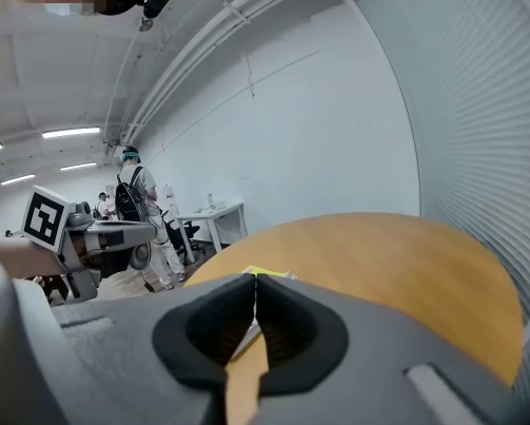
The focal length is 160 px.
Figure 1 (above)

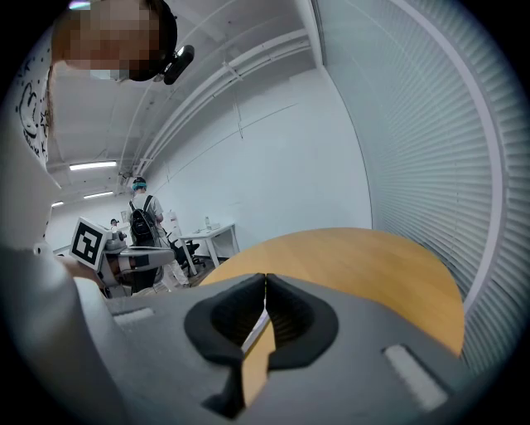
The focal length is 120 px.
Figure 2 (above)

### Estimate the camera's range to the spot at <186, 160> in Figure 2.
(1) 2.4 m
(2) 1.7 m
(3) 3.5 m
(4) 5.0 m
(1) 2.4 m

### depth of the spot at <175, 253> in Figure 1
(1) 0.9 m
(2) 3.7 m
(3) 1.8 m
(3) 1.8 m

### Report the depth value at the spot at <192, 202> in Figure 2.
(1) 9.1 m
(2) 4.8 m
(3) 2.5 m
(3) 2.5 m

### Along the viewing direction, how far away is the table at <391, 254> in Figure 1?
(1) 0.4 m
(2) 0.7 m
(1) 0.4 m

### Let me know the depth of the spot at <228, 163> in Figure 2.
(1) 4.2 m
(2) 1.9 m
(2) 1.9 m

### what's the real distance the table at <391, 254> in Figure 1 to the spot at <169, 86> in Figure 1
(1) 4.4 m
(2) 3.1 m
(2) 3.1 m

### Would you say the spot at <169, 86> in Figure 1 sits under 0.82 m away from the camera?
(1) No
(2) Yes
(1) No

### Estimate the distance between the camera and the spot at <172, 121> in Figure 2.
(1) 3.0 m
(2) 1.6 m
(2) 1.6 m

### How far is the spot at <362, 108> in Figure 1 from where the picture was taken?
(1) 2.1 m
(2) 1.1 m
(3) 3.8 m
(2) 1.1 m

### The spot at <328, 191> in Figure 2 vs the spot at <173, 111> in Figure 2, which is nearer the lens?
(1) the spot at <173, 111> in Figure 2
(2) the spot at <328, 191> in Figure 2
(2) the spot at <328, 191> in Figure 2

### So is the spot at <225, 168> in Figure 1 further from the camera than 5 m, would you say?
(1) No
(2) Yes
(1) No

